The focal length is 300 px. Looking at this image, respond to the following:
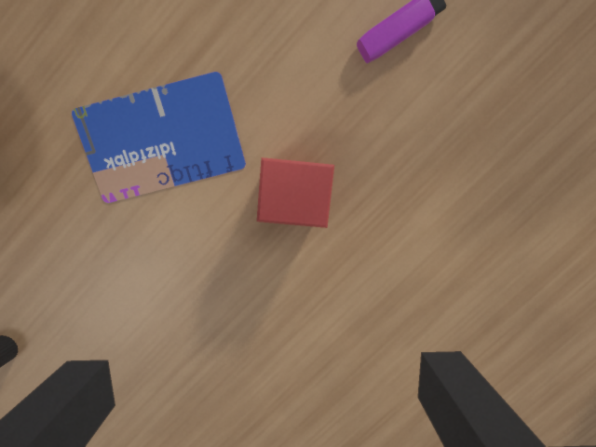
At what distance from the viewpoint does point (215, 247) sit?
0.594ft

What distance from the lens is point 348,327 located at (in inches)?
7.56

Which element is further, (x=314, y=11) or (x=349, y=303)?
(x=349, y=303)

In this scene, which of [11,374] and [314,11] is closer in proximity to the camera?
[314,11]

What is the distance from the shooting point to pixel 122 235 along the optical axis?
17.8 cm

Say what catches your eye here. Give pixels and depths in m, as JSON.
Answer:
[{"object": "plug", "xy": [398, 27], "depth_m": 0.153}, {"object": "card", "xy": [160, 137], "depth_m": 0.168}, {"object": "block", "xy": [294, 193], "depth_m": 0.132}]

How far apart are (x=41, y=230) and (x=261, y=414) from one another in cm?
18.0

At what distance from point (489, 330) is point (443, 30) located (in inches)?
7.23

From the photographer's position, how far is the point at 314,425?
8.03 inches

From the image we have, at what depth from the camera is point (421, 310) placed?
19.1cm

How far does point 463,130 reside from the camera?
0.566 ft

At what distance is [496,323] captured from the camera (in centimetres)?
19.4

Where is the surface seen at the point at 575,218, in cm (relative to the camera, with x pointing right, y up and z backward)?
(17.0, 0.3, -18.3)

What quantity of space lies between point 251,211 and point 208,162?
0.04 meters

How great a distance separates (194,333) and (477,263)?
0.604ft

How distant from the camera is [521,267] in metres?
0.19

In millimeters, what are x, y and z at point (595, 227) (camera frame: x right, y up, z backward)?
(184, -3, -184)
